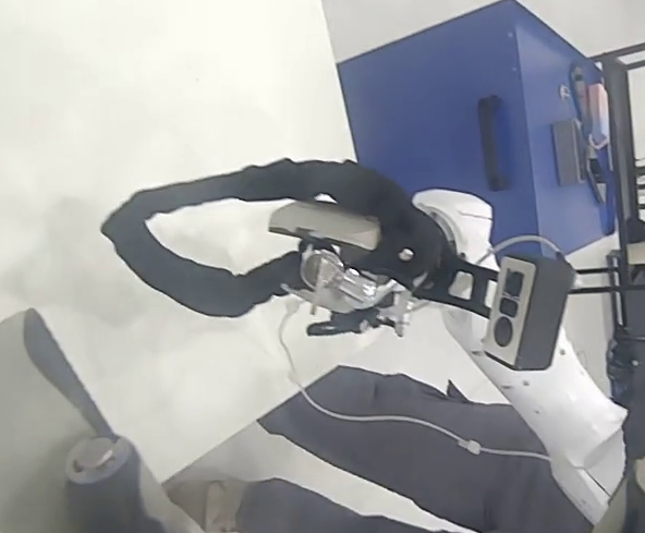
What is the depth value of the spot at (x=527, y=447)?
=> The depth is 75.9 centimeters.
How far does the camera sit from the spot at (x=612, y=305)?
=> Around 439.3 centimeters.
Depth of the spot at (x=387, y=146) from the viewer?
=> Roughly 89.6 centimeters.
How far off is the spot at (x=223, y=11) from whoever took this picture?
=> Maybe 57.4 centimeters.
camera to the spot at (x=253, y=97) distance pls
=> Roughly 59.4 centimeters from the viewpoint.
Can you tell how far the spot at (x=398, y=171) is from the camera?
=> I'd estimate 89.2 centimeters.
What's the depth to the spot at (x=365, y=406)?
=> About 99.1 centimeters.
